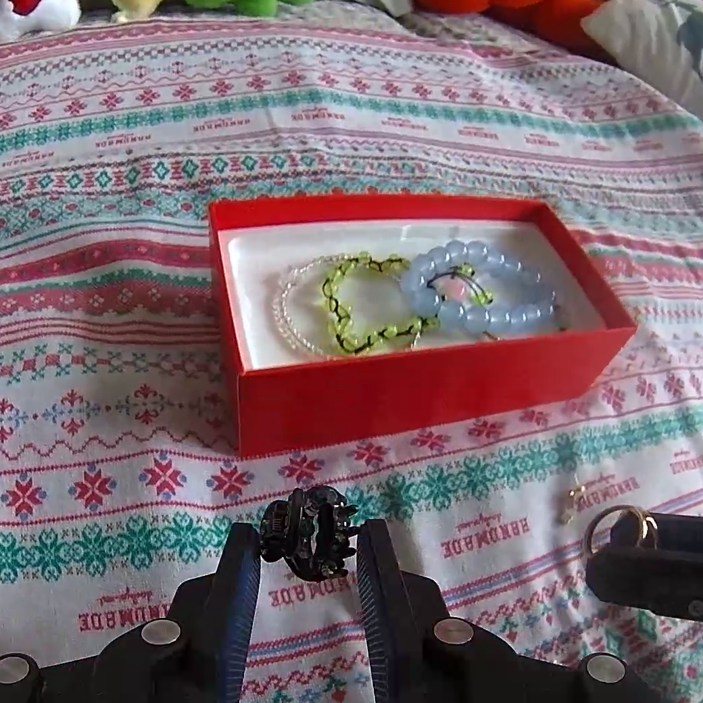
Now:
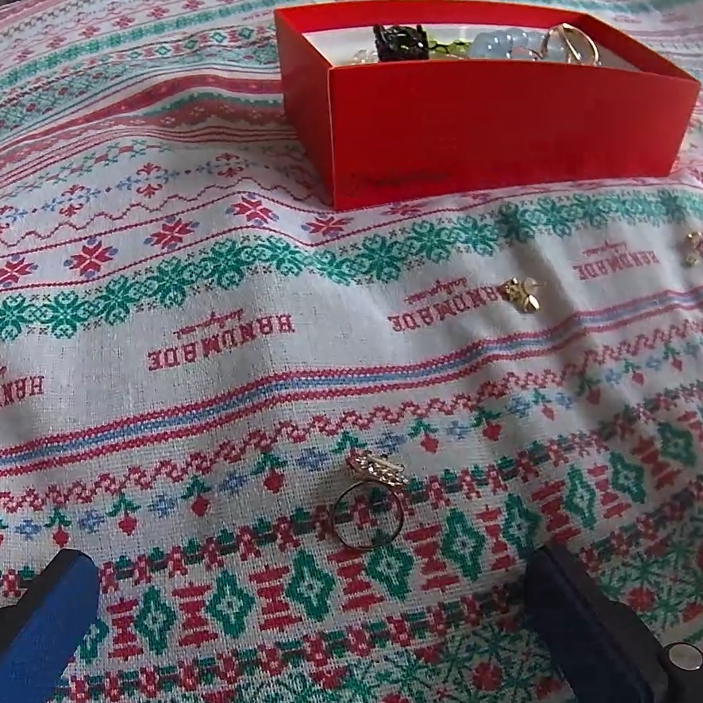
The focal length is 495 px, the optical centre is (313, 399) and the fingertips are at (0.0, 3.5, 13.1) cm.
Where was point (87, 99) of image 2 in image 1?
[22, 243]
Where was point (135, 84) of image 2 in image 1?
[69, 238]
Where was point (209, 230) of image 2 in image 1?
[125, 499]
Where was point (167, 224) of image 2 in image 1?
[88, 473]
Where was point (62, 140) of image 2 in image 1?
out of view
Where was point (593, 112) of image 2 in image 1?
[504, 373]
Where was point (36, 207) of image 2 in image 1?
out of view
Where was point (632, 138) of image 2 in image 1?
[543, 385]
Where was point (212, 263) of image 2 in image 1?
[127, 542]
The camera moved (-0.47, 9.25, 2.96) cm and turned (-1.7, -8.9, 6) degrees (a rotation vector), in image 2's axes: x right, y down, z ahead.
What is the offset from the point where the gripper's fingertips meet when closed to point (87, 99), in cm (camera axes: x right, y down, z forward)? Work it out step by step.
Same point in image 1: (22, 243)
Lens distortion: too large to triangulate
Estimated depth: about 22.3 cm
Right of the camera: about -12.9 cm
Down from the camera: about -17.1 cm
From the fingertips = (right, down, depth) - fingertips = (-12.9, -17.1, 22.3) - (0.0, 3.5, 13.1) = (-12.9, -20.6, 9.2) cm
Would the fingertips close on that exact spot? no
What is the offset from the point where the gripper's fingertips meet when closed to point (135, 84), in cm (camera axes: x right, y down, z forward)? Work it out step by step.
Same point in image 1: (69, 238)
Lens distortion: too large to triangulate
Estimated depth: about 22.2 cm
Right of the camera: about -9.9 cm
Down from the camera: about -17.5 cm
From the fingertips = (right, down, depth) - fingertips = (-9.9, -17.5, 22.2) - (0.0, 3.5, 13.1) = (-9.9, -21.0, 9.1) cm
Would the fingertips close on that exact spot? no
